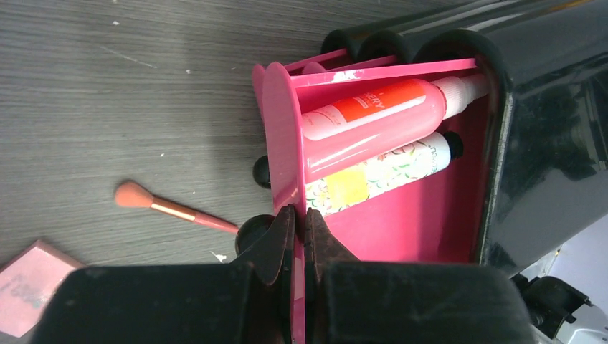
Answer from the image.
Operator: Seen from the camera, which is farther off, the panel at (279, 137) or the patterned tube at (380, 173)?
Robot: The patterned tube
Operator: Need to know if the point at (570, 120) is further from the camera than the pink tube at (373, 118).
Robot: Yes
Operator: Can you tell me whether the point at (163, 190) or the point at (49, 166) is closer to the camera?
Robot: The point at (49, 166)
Operator: Calculate the distance from the patterned tube at (380, 173) to the panel at (279, 137). Measure in m.
Robot: Approximately 0.069 m
Operator: Which is farther away in this picture, the point at (371, 121) or the point at (219, 54)?
Robot: The point at (219, 54)
